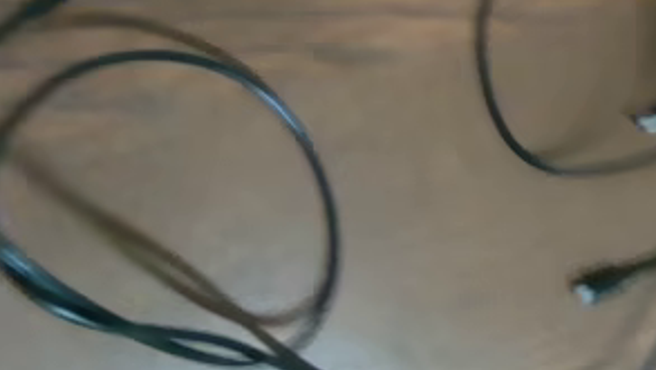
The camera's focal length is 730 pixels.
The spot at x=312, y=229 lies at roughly 323 millimetres from the camera.
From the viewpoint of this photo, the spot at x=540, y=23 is 353 millimetres away.
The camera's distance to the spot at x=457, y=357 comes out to 333 millimetres.
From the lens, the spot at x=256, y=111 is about 321 millimetres away.
